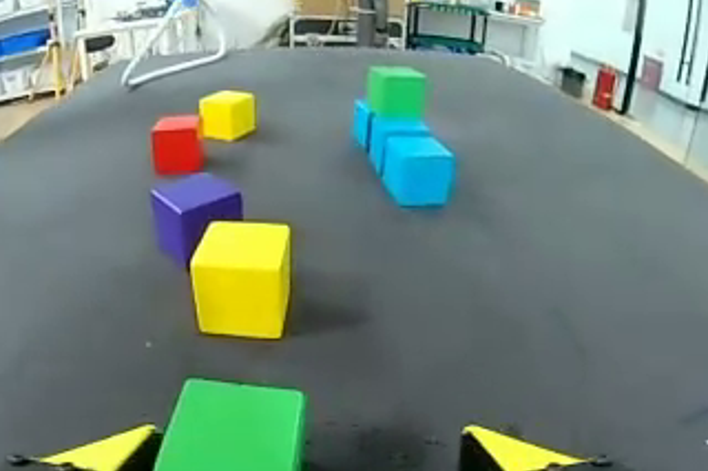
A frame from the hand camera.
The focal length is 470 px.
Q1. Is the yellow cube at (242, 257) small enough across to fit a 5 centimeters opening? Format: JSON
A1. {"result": true}

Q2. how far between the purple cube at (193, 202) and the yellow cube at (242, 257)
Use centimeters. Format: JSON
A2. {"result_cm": 4.9}

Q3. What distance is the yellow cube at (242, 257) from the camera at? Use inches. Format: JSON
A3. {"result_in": 5.9}

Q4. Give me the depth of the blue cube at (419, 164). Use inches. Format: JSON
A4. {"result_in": 9.4}

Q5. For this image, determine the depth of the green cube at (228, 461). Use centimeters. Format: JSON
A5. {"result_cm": 8.9}

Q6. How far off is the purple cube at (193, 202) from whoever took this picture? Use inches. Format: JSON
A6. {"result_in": 7.2}

